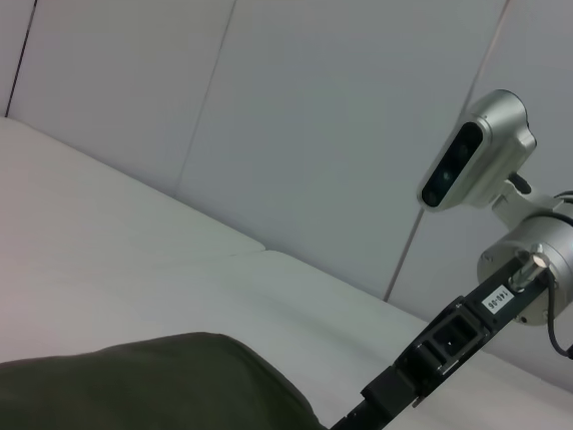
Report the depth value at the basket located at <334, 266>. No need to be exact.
not found
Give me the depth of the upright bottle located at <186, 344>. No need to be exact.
not in this picture
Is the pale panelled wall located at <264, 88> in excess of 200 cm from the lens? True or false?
false
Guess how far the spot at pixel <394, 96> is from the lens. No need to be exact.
roughly 86 cm
